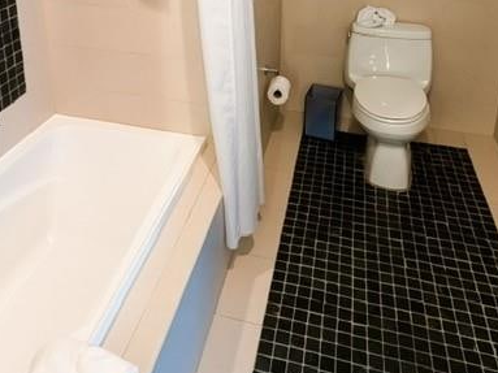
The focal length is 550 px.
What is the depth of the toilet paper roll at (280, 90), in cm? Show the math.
Edges: (278, 74), (278, 106)
Actual size ≈ 14.7 cm
Size in the image = 106 - 74 = 32 px
Depth = focal length · actual size / size in the image = 550 · 14.7 / 32 = 252.7 cm
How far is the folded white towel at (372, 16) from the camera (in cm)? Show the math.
Edges: (356, 15), (396, 20)
Actual size ≈ 20.2 cm
Size in the image = √((396 - 356)² + (20 - 15)²) = 40 px
Depth = focal length · actual size / size in the image = 550 · 20.2 / 40 = 277.8 cm
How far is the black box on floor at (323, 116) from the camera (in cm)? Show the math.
Edges: (325, 85), (318, 140)
Actual size ≈ 30.0 cm
Size in the image = √((325 - 318)² + (140 - 85)²) = 55 px
Depth = focal length · actual size / size in the image = 550 · 30.0 / 55 = 300.0 cm
